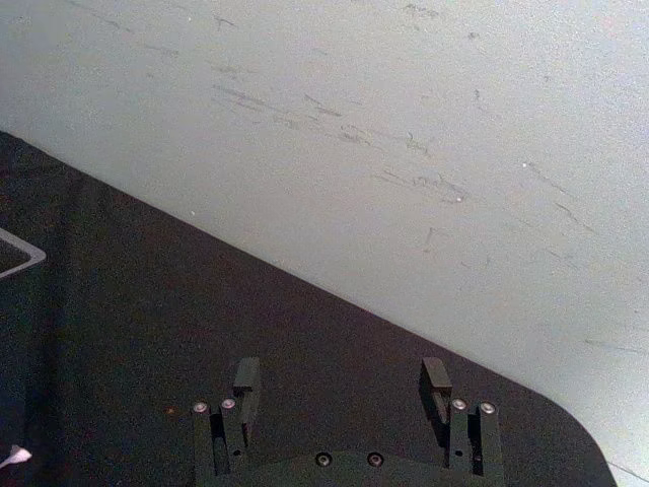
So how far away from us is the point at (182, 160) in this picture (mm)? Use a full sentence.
The z-distance from the camera to the point at (182, 160) is 451mm.
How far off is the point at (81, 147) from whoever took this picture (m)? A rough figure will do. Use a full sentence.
The point at (81, 147) has a depth from the camera of 0.48m.
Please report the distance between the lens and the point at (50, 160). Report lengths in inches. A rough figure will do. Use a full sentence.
The camera sees the point at (50, 160) at a depth of 19in.
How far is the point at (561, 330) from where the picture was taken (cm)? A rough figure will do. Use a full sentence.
In this image, the depth of the point at (561, 330) is roughly 40cm.
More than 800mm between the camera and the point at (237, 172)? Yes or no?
no
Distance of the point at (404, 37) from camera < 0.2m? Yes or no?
no
